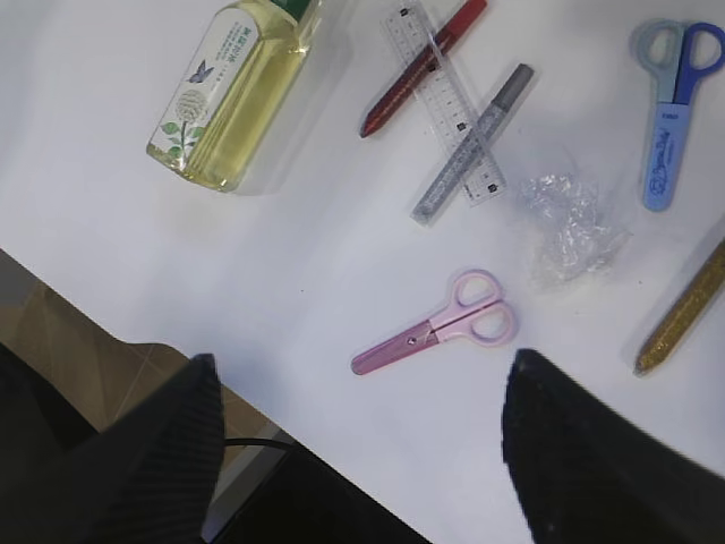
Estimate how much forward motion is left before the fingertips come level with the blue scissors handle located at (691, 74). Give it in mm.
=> Looks like 267 mm.
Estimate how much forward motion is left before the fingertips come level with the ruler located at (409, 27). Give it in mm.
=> Looks like 352 mm.
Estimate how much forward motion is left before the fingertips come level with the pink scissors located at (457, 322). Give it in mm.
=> Looks like 233 mm.
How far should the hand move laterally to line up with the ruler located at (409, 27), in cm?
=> Approximately 4.5 cm to the right.
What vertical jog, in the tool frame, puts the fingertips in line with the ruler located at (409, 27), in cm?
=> The up/down move of the end effector in its own frame that lines it up with the ruler located at (409, 27) is 5.2 cm up.
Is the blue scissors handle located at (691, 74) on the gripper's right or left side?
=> Confirmed: right.
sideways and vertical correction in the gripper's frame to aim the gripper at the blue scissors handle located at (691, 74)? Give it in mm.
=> Move 218 mm to the right and 27 mm up.
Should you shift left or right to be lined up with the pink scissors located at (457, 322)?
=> right
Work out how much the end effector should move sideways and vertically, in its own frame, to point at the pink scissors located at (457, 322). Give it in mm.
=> The alignment correction needed for the pink scissors located at (457, 322) in the end effector's frame is 72 mm to the right and 135 mm down.
